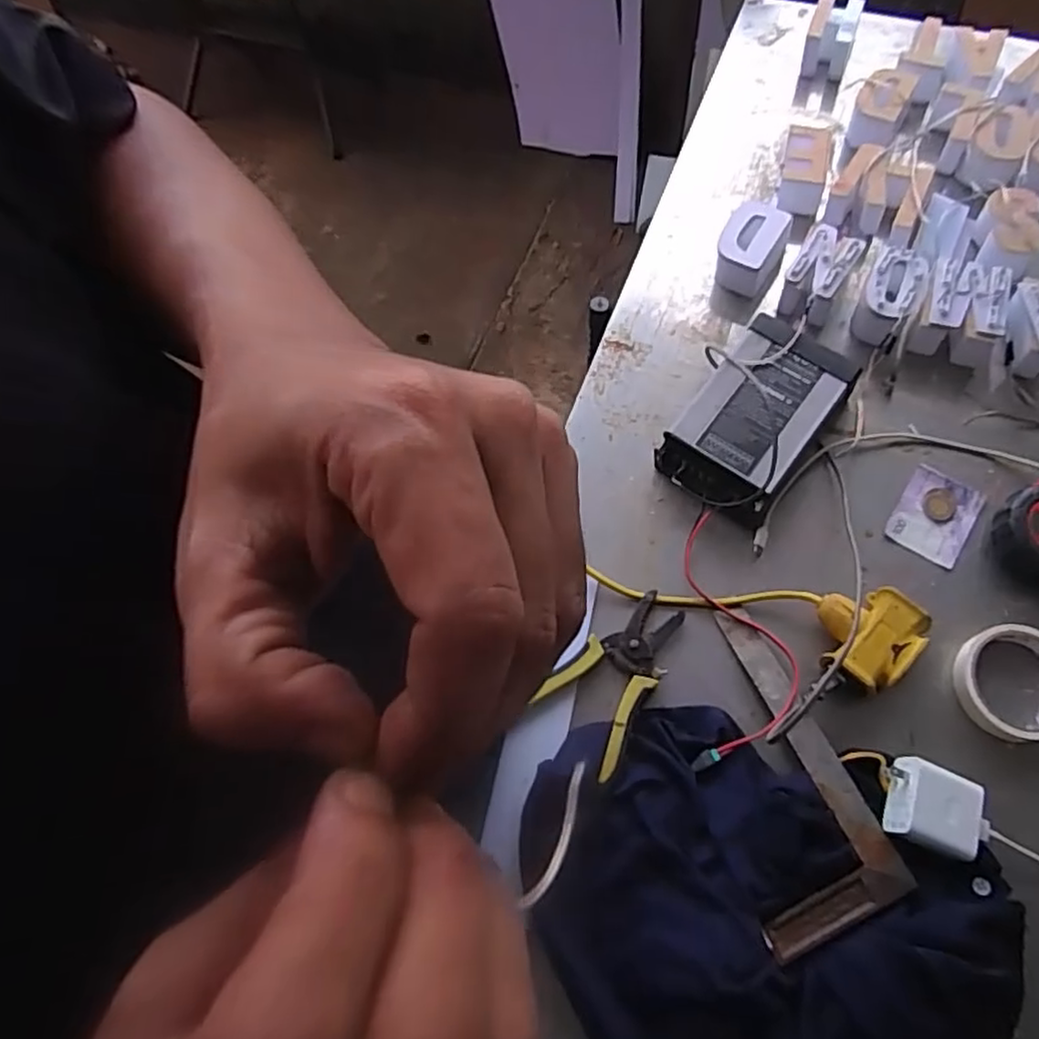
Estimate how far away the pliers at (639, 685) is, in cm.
56.9
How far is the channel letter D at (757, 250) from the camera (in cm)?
71.3
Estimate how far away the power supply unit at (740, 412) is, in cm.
63.3
